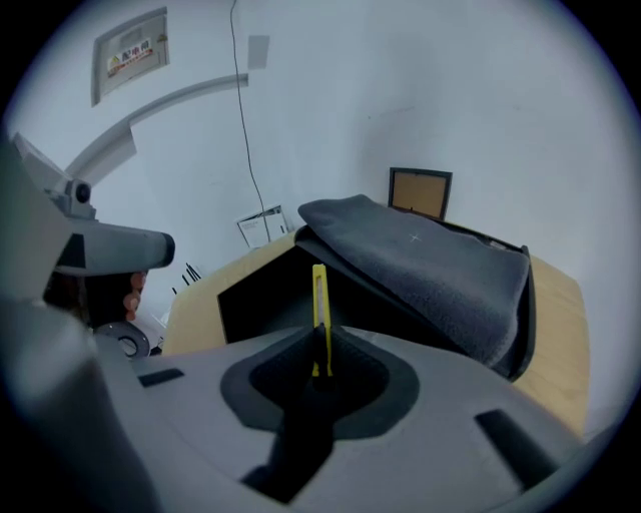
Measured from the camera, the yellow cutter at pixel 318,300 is 12 cm away.
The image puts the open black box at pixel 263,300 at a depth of 19 cm.
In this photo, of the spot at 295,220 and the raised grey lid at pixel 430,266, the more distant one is the spot at 295,220.
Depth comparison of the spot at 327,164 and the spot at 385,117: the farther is the spot at 327,164.
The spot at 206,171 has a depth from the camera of 62 cm.
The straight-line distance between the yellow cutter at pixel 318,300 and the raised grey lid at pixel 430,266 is 9 cm.
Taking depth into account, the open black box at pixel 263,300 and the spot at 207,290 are 17 cm apart.
